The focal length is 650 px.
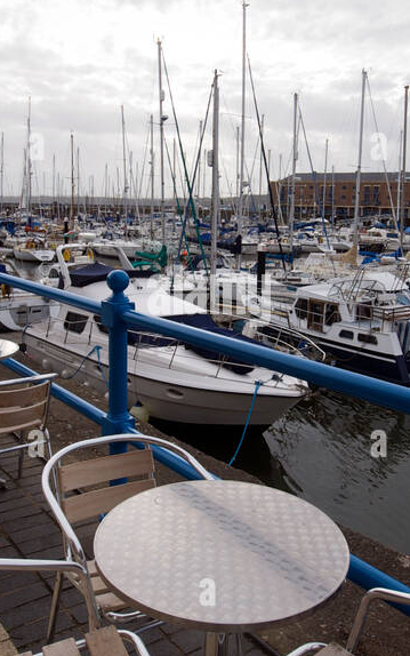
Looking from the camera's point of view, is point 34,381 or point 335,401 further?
point 335,401

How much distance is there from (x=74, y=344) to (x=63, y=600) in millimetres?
11330

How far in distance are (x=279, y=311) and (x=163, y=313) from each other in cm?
887

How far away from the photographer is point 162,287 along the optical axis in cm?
1608

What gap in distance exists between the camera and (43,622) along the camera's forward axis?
2.84 metres

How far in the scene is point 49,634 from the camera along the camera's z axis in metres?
2.54

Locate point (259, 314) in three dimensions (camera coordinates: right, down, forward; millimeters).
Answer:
(1619, -355, 19218)

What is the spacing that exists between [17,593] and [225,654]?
1.48 m

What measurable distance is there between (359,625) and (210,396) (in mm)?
9957

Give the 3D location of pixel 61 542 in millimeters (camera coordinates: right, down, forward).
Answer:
(-773, 1156, 3467)

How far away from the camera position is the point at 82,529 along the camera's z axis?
3.90 m

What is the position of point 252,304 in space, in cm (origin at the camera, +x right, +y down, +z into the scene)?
(147, -68, 1998)

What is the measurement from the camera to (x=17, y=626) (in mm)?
2803

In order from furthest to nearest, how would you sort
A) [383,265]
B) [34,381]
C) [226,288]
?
1. [383,265]
2. [226,288]
3. [34,381]

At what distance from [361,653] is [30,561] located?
148cm

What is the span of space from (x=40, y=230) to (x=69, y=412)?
38860 mm

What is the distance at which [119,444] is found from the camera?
3.70 m

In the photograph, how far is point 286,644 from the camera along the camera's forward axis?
2620 mm

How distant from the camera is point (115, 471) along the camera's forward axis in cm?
267

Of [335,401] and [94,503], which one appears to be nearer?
[94,503]

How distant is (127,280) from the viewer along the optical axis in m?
3.43

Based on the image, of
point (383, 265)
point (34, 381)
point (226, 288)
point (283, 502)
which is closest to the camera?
point (283, 502)

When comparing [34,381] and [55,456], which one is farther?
[34,381]
